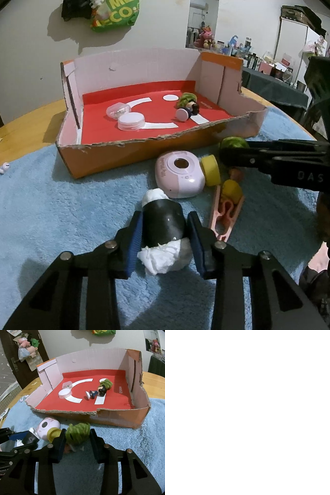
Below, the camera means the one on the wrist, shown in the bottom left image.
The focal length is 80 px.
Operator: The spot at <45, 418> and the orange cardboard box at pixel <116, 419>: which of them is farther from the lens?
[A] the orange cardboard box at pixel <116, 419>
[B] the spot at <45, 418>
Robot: B
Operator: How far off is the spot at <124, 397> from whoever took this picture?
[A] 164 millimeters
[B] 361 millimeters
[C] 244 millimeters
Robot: A
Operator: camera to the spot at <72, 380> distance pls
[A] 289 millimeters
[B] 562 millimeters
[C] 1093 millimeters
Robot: A
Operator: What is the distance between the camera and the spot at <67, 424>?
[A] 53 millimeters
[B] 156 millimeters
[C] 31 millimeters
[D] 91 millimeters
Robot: B
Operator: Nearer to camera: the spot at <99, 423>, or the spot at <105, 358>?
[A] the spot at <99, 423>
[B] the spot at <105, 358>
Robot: A
